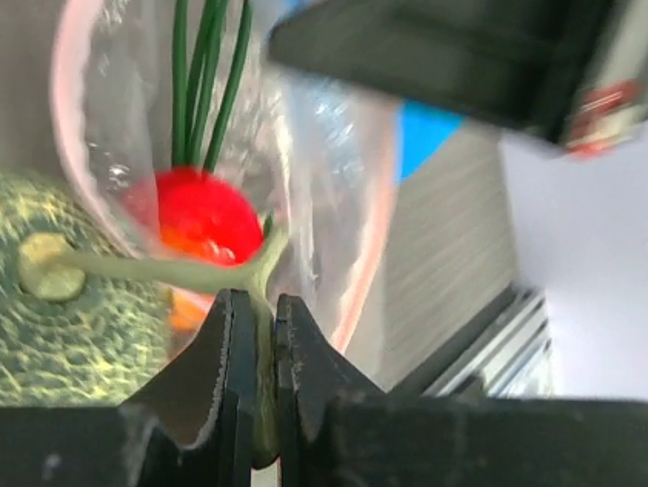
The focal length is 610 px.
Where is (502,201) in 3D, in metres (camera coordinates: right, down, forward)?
(0.213, -0.051, 0.743)

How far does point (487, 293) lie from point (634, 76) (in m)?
0.56

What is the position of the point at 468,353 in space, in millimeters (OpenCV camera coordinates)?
(154, 118, 665)

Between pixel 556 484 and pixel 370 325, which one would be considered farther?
pixel 370 325

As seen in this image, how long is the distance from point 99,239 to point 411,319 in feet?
1.33

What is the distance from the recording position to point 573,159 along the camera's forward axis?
0.74 m

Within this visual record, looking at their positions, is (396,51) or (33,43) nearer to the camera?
(396,51)

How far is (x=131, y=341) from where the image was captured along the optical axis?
194 millimetres

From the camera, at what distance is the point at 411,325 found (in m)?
0.57

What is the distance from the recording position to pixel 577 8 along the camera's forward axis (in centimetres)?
16.8

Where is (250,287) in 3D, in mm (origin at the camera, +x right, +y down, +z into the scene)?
(-18, 11, 149)

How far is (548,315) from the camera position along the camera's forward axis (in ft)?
2.73

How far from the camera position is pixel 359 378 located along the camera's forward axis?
0.09 metres

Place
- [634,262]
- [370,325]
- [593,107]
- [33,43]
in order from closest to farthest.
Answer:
[593,107]
[33,43]
[370,325]
[634,262]

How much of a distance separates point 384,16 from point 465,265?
1.691 feet

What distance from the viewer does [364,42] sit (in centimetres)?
17.3

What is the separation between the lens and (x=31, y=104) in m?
0.29

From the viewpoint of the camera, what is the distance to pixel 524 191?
0.79 metres

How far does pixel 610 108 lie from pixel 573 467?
0.512 ft

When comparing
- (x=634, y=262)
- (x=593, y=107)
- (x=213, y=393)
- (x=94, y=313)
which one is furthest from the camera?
(x=634, y=262)

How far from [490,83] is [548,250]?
665 millimetres

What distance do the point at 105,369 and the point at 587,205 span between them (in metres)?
0.69
